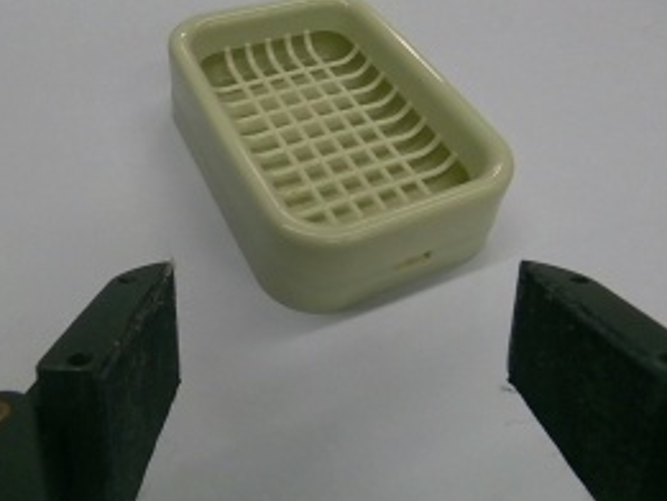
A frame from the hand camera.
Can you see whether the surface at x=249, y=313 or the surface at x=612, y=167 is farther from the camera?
The surface at x=612, y=167
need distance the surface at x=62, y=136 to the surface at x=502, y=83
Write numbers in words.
Nineteen centimetres
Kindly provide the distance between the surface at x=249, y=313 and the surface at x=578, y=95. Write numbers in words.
Eighteen centimetres
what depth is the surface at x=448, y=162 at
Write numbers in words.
Nineteen centimetres
